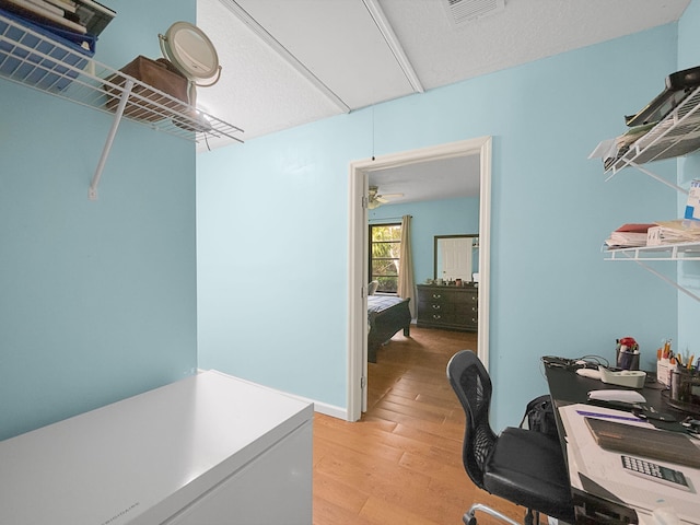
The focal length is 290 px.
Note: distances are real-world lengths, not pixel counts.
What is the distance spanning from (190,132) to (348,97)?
146 centimetres

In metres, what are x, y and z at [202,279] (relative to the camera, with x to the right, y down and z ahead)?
(-1.68, 0.19, 3.27)

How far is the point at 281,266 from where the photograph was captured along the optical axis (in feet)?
9.06

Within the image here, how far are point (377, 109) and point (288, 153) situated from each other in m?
0.92

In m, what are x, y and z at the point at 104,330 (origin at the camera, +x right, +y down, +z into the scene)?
(-0.80, 0.22, 0.94)

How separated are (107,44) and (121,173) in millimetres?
413

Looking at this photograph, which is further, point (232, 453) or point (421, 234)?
point (421, 234)

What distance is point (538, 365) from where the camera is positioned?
181 centimetres

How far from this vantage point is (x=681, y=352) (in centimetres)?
143

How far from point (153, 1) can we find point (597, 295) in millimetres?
2543

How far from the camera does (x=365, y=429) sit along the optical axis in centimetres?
233

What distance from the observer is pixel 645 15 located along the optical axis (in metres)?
1.44

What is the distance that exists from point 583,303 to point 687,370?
622mm

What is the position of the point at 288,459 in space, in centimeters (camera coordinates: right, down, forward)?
(-18, 56, 82)

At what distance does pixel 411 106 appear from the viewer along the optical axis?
7.11ft

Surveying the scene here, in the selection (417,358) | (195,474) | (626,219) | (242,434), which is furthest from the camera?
(417,358)

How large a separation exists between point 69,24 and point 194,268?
798 millimetres

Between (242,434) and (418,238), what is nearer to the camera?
(242,434)

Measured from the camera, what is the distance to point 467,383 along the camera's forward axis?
133 centimetres

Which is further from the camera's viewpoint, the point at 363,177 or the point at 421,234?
the point at 421,234

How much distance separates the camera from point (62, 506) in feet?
1.70

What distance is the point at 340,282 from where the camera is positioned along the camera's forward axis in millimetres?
2473

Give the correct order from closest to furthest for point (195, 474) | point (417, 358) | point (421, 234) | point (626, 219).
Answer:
point (195, 474), point (626, 219), point (417, 358), point (421, 234)
